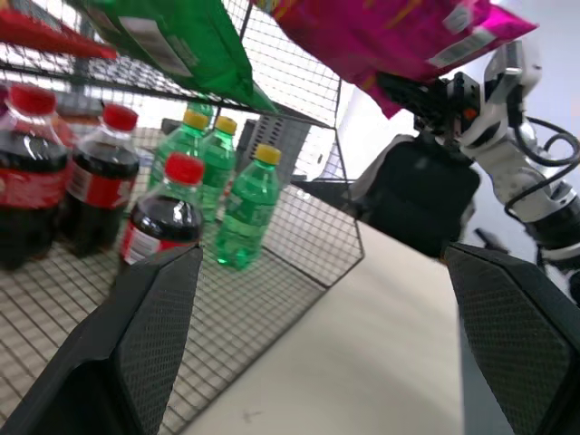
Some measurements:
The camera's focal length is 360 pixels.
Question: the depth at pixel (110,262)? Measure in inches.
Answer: Approximately 14.3 in

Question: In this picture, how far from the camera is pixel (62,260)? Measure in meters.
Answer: Approximately 0.339 m

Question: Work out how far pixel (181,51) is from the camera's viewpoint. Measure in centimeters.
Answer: Approximately 18.4 cm

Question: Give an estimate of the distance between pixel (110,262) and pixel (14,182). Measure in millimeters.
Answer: Approximately 127 mm

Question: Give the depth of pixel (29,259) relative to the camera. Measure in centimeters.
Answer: Approximately 30.7 cm

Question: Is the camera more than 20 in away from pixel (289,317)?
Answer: Nope

